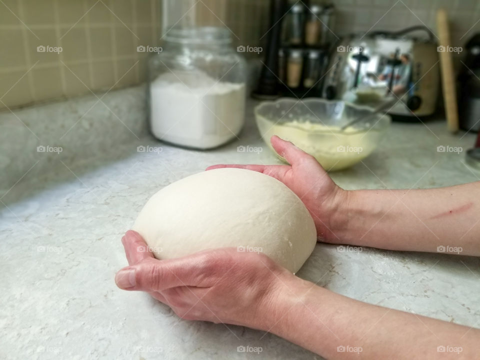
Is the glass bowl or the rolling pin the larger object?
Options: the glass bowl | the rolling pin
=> the rolling pin
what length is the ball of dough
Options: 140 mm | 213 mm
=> 213 mm
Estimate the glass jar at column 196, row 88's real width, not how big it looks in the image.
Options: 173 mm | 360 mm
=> 173 mm
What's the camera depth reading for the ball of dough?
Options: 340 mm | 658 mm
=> 658 mm
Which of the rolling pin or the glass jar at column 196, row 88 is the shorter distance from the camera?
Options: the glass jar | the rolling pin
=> the glass jar
